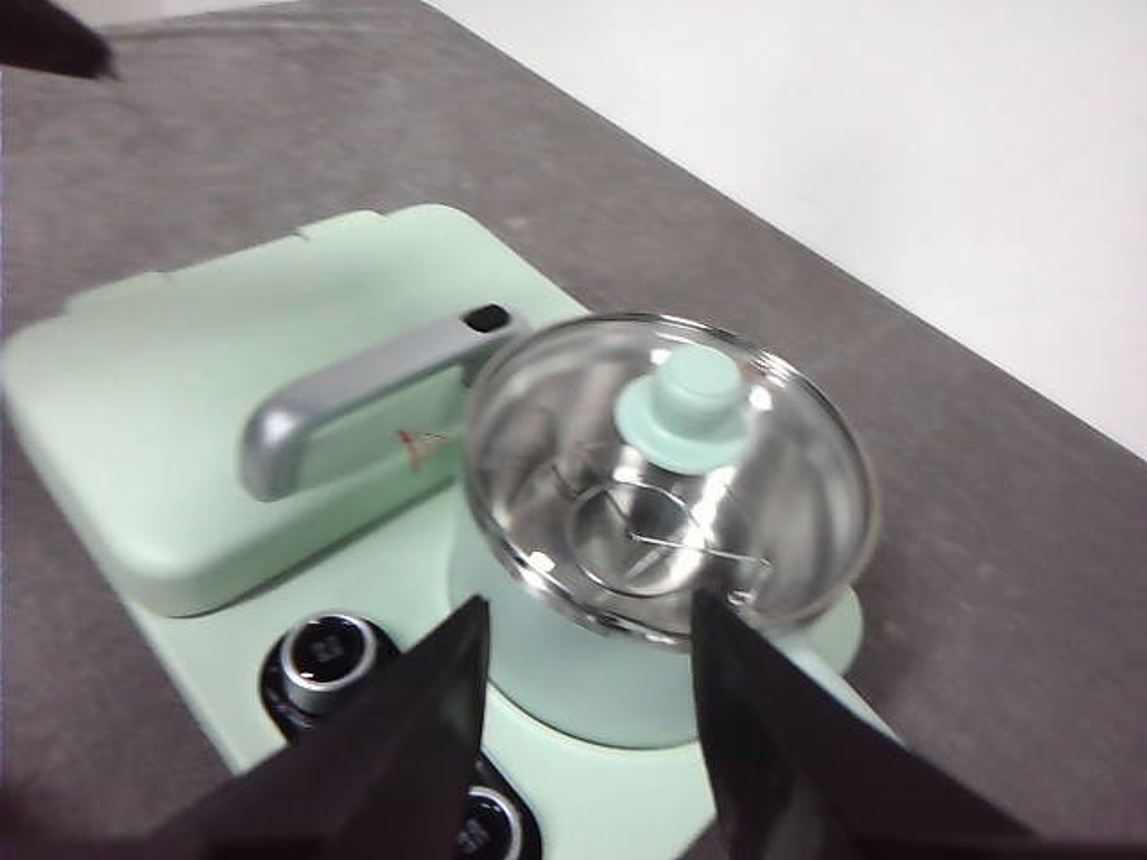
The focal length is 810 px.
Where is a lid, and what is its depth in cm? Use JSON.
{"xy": [655, 461], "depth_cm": 27.9}
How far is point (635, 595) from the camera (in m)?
0.350
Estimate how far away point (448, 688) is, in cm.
9.5
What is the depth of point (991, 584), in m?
0.482
